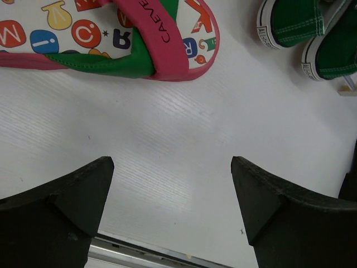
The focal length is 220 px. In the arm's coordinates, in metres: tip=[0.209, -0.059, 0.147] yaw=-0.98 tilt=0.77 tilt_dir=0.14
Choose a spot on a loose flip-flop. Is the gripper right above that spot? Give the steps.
Loose flip-flop: pixel (168, 45)
Going straight down, the gripper lands at: (131, 128)
Error right in the image ~ 0.020 m
Error up in the image ~ 0.086 m
Image right, in the arm's axes = (cos(yaw), sin(yaw)) = (cos(-0.98), sin(-0.98)) = (0.557, -0.830)
Image up, in the arm's axes = (-sin(yaw), cos(yaw)) = (0.830, 0.557)
Move = error right * image right + error up * image up = 0.020 * (0.557, -0.830) + 0.086 * (0.830, 0.557) = (0.083, 0.031) m
Goal = tip + move = (0.209, -0.059) + (0.083, 0.031) = (0.292, -0.028) m
Length of the move = sqrt(0.083**2 + 0.031**2) = 0.089 m
Lined up (within 0.02 m)? 0.089 >= 0.02, so no
